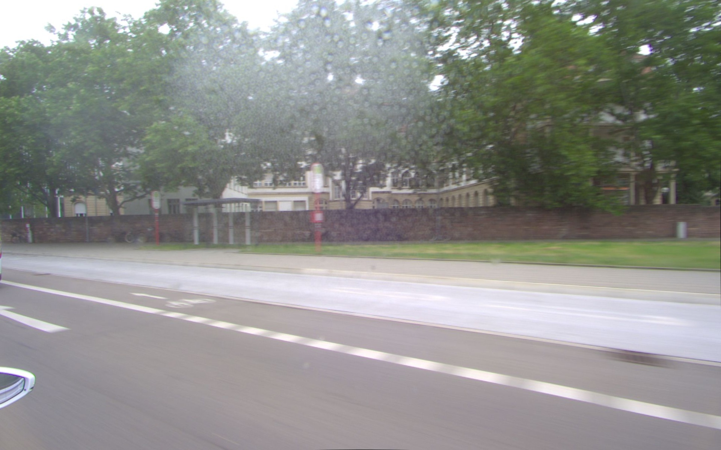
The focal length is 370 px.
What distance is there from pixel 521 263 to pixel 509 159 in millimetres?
15829

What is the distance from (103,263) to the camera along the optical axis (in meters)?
16.2

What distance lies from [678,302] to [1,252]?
15648 millimetres

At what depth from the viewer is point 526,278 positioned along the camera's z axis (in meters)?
8.53

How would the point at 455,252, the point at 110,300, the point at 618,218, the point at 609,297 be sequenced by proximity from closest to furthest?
the point at 609,297 → the point at 110,300 → the point at 455,252 → the point at 618,218

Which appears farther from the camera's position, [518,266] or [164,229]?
[164,229]

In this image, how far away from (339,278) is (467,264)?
3882 mm

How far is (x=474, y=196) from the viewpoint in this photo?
49506 millimetres

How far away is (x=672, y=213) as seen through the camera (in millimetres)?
26317

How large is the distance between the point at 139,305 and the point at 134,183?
32.8m

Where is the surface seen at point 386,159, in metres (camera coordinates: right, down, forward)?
(1.43, -3.98, 20.97)

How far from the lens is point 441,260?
12.0m

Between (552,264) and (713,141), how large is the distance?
19365mm

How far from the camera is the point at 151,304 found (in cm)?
765

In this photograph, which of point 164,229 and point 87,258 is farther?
point 164,229

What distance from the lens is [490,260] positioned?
11420mm

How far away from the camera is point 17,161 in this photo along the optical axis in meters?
26.3

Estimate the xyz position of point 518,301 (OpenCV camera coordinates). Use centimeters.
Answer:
(306, 131, 719)

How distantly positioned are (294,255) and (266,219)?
1358cm

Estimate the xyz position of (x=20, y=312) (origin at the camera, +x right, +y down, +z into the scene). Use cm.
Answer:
(-644, 148, 697)

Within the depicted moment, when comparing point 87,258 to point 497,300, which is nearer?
point 497,300

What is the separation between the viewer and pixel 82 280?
11.6 metres

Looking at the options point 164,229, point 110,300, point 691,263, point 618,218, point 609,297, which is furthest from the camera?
point 164,229
